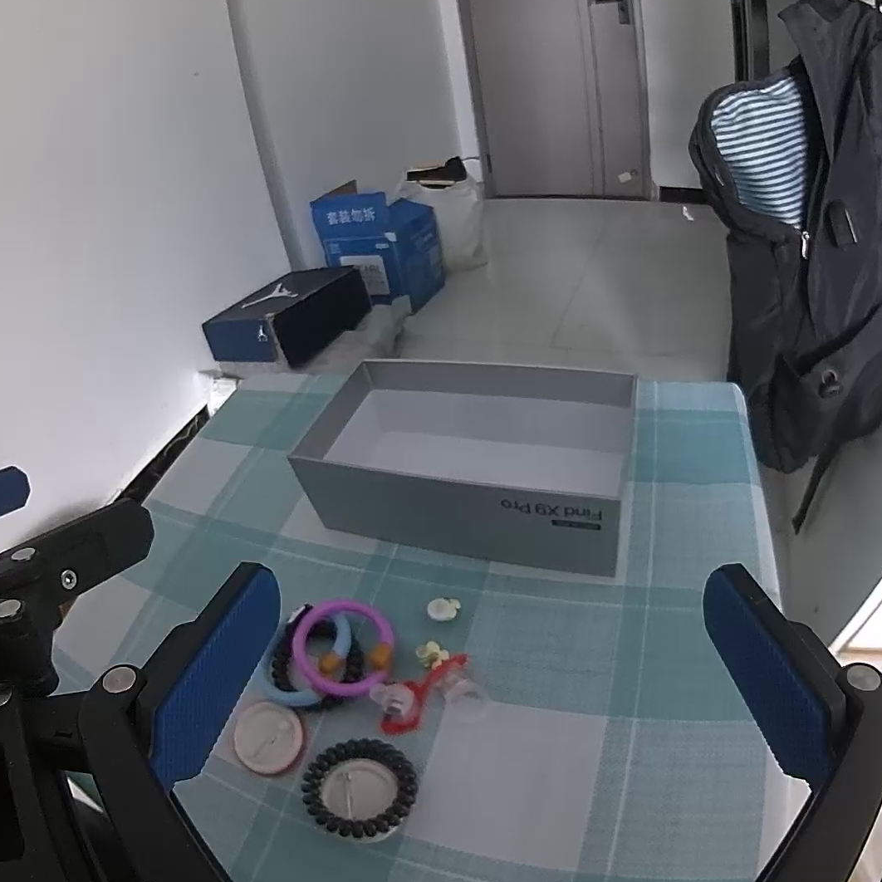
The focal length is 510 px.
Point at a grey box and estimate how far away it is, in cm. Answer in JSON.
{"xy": [492, 463], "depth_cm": 32.9}
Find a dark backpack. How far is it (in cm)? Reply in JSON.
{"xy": [806, 159], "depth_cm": 35.2}
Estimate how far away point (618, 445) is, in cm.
31.7
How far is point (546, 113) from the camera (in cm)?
213.2
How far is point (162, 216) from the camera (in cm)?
90.9
